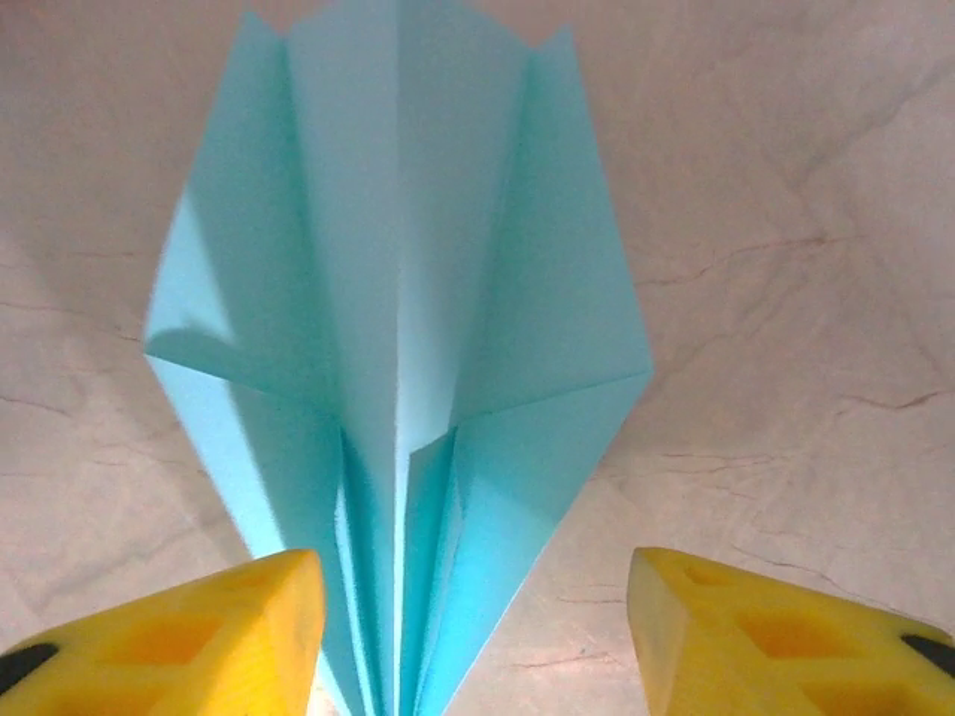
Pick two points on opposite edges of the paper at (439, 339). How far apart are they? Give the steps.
Actual size ≈ 11.7 cm
Edges: (173, 406), (633, 292)
Apparent size = √((633 − 173)² + (406 − 292)²) = 474 px
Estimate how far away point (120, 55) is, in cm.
15.5
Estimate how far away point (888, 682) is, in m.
0.06
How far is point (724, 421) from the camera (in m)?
0.16
